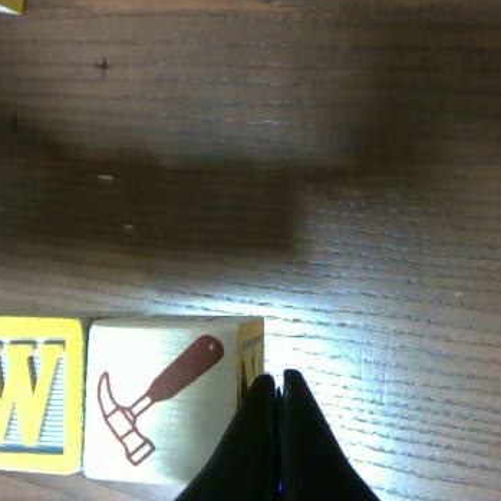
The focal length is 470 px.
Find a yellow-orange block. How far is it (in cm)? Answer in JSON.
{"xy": [16, 385], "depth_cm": 8.8}
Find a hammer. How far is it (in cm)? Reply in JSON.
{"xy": [204, 352], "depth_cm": 8.4}
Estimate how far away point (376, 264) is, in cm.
14.2
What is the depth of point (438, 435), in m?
0.148
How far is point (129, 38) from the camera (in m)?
0.143
